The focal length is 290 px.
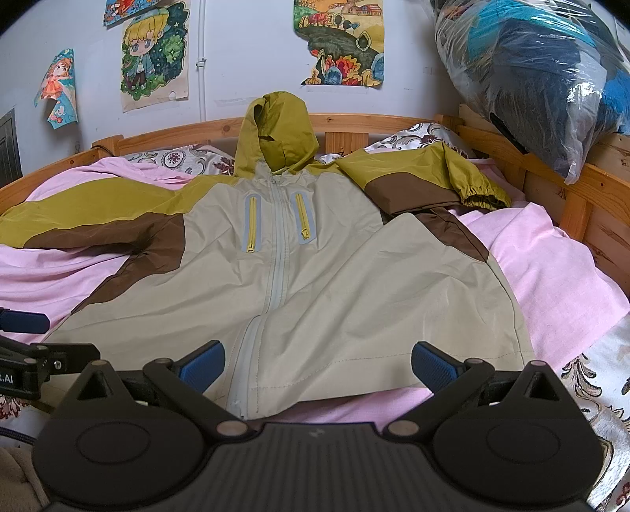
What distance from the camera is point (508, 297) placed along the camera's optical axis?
0.692 feet

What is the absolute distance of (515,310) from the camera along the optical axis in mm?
200

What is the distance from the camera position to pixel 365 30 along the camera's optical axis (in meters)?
0.625

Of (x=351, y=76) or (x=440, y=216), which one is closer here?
(x=440, y=216)

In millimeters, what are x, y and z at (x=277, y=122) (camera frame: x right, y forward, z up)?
(-98, 613, 354)

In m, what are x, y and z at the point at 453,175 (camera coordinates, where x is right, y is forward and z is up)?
(0.231, 0.443, 0.169)

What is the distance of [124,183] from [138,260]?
0.232m

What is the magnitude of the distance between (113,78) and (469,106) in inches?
44.05

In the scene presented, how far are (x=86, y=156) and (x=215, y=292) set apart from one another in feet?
2.645

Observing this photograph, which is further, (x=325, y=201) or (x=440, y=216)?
(x=325, y=201)

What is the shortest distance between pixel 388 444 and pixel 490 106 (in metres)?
0.566

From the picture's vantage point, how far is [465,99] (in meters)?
0.525

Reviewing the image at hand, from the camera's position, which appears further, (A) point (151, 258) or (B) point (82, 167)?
(B) point (82, 167)

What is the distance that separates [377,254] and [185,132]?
0.742 metres

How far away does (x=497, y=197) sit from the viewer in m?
0.407

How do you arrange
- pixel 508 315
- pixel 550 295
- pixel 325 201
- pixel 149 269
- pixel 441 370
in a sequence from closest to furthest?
pixel 441 370
pixel 508 315
pixel 550 295
pixel 149 269
pixel 325 201

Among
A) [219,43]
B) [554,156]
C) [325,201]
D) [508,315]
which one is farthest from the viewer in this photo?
[219,43]

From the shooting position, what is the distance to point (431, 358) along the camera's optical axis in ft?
0.345

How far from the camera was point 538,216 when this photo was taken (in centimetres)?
32.4

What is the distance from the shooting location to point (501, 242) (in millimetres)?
330

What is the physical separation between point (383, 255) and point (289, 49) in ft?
2.475

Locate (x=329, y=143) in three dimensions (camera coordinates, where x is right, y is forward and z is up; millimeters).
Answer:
(28, 757, 364)

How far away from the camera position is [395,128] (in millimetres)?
727
